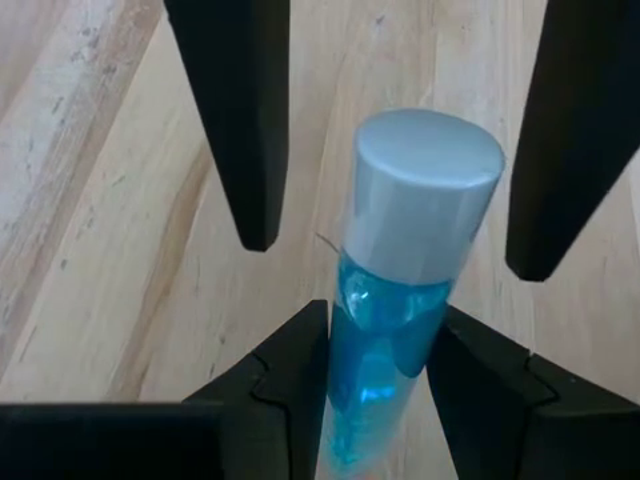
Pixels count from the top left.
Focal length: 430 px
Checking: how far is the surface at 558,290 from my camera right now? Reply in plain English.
Around 0.17 m.
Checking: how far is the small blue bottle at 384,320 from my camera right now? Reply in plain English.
Around 0.07 m.
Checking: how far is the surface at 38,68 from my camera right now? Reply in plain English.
Around 0.20 m.
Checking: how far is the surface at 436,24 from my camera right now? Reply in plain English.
Around 0.22 m.
